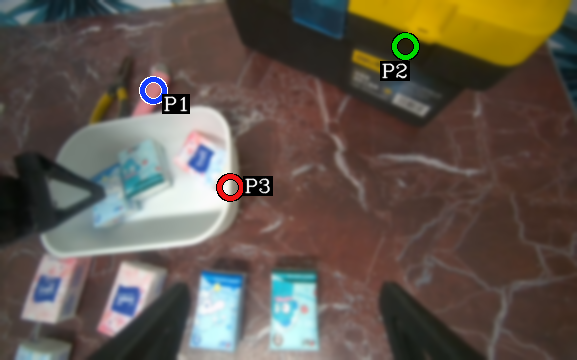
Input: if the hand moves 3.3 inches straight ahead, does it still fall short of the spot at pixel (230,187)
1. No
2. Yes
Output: 2. Yes
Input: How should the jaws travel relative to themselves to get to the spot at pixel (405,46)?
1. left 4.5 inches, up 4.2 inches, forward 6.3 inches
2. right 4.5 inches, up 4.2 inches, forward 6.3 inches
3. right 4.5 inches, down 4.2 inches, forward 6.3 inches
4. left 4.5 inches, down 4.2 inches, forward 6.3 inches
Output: 2. right 4.5 inches, up 4.2 inches, forward 6.3 inches
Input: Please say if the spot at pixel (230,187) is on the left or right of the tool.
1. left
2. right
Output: 1. left
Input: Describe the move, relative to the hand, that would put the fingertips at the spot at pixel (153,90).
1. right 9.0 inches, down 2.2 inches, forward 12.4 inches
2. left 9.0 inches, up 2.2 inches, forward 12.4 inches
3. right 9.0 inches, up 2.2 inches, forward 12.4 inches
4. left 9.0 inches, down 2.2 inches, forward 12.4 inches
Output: 2. left 9.0 inches, up 2.2 inches, forward 12.4 inches
